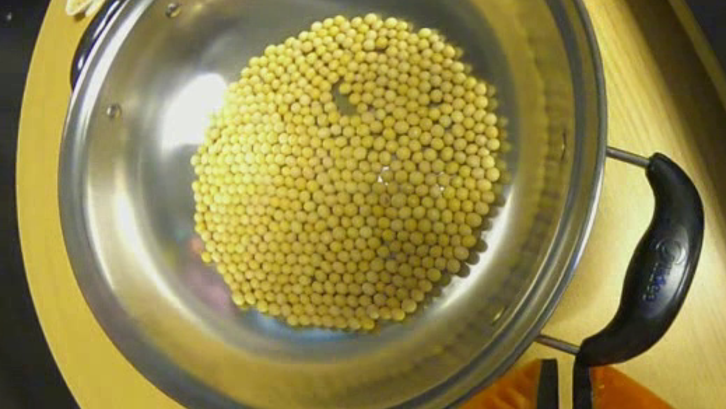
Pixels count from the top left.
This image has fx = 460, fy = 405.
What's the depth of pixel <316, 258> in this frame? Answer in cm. around 22.3 centimeters
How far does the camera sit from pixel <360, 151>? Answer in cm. around 22.2 centimeters
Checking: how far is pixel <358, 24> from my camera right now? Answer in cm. around 23.0 centimeters
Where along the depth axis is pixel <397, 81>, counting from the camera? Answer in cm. around 21.9 centimeters
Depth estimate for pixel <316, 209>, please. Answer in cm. around 22.7 centimeters
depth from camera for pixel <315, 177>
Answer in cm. around 22.9 centimeters
